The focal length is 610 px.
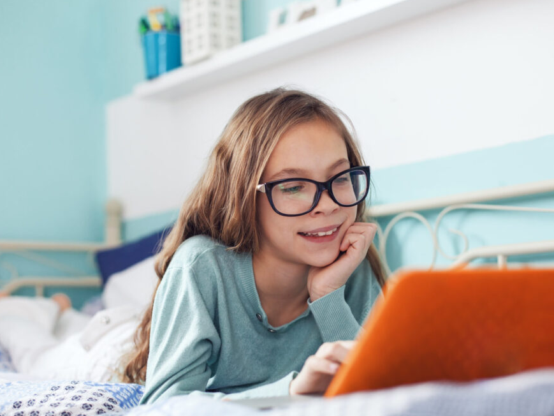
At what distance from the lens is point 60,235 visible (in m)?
2.34

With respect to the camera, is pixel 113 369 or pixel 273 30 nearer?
pixel 113 369

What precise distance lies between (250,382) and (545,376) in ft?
2.16

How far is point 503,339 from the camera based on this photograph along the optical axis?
20.4 inches

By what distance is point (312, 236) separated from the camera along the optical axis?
105 centimetres

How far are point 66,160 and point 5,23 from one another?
1.76 feet

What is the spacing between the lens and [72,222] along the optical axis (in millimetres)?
2382

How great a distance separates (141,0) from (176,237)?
5.08 ft

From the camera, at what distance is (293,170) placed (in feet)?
3.30

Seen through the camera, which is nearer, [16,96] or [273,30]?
[273,30]

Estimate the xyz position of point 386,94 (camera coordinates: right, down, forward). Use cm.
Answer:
(29, -30, 161)

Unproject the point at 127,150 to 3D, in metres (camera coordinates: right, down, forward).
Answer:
(-0.59, -0.23, 2.43)

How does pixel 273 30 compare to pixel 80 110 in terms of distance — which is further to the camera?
pixel 80 110

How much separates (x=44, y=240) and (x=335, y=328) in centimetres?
158

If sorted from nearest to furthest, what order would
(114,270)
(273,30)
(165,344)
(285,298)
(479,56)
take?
(165,344), (285,298), (479,56), (273,30), (114,270)

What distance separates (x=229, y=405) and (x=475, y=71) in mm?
1104

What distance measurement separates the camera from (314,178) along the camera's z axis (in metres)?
1.00

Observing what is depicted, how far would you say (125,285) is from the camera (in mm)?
1897

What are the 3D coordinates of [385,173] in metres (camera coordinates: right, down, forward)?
(0.29, -0.09, 1.60)

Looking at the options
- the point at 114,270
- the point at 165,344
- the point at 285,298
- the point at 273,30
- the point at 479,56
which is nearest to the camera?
the point at 165,344

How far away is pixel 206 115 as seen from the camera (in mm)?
2117

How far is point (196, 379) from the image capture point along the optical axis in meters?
0.88

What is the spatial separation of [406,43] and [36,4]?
1519mm
